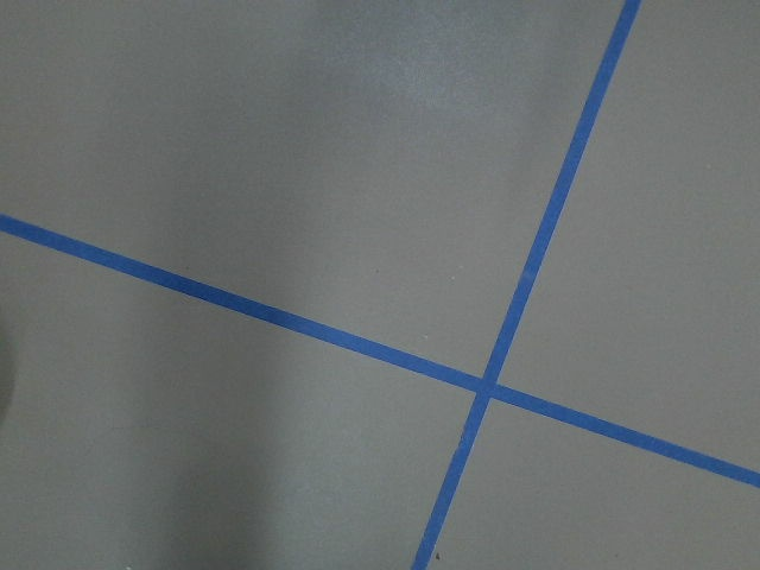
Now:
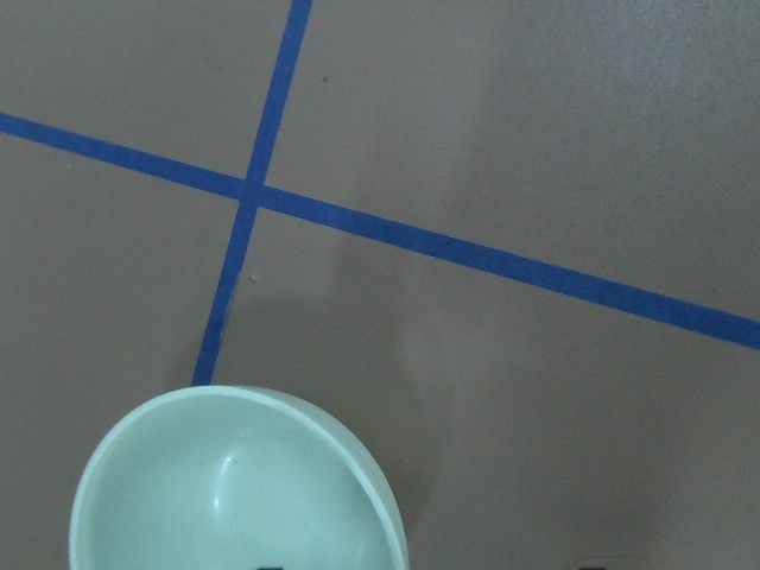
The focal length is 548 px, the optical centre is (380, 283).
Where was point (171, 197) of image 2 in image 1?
out of view
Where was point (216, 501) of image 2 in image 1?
out of view
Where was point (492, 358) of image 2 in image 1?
[44, 298]
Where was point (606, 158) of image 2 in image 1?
[119, 172]
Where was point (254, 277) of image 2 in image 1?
out of view
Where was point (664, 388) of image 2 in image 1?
[151, 318]
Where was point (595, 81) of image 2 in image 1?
[113, 121]
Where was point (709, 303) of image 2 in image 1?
[177, 267]
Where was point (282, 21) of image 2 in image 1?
out of view
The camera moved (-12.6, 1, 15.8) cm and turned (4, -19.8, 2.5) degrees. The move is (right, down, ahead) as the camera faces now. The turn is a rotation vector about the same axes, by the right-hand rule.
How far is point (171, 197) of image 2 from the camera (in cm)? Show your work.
Match in image 1: out of view, so can't triangulate
Depth by eye: about 26.4 cm
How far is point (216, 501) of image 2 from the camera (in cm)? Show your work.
Match in image 1: out of view, so can't triangulate
Depth by eye: about 24.5 cm
